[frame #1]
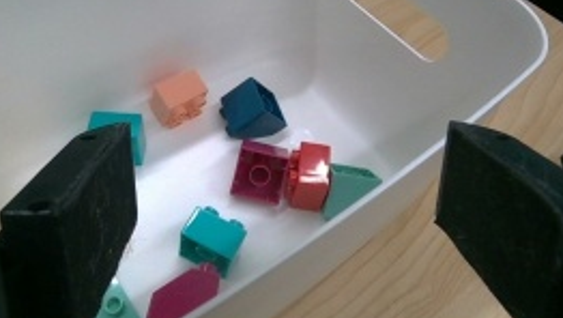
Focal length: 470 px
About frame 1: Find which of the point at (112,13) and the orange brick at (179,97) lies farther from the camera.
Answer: the orange brick at (179,97)
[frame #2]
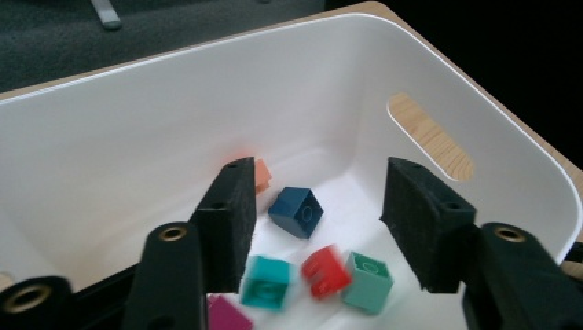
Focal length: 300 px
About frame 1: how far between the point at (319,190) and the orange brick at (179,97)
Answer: roughly 0.108m
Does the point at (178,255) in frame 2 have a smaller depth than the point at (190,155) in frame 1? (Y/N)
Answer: Y
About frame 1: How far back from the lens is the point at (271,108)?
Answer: roughly 0.321m
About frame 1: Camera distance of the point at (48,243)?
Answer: roughly 0.065m
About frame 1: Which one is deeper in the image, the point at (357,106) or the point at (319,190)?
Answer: the point at (357,106)
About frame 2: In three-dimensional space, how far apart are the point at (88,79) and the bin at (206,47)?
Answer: roughly 0.058m
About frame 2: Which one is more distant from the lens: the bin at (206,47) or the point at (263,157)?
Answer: the point at (263,157)
